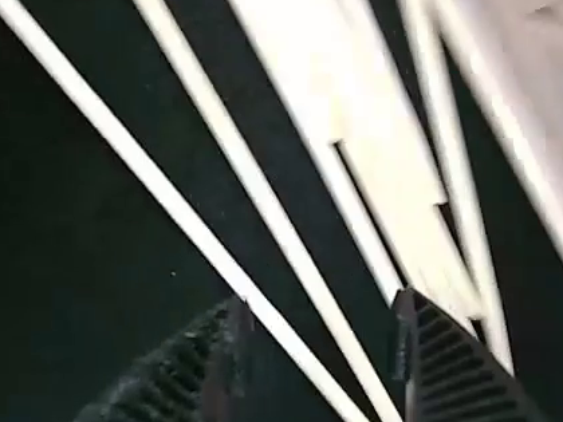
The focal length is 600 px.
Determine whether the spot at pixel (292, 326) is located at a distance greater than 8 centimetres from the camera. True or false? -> True.
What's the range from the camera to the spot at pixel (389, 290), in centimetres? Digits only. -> 19.0
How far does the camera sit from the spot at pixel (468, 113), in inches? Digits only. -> 7.6
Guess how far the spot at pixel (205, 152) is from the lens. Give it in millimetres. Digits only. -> 181
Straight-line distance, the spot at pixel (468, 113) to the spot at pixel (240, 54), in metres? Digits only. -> 0.074
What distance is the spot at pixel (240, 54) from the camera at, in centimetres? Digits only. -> 18.2
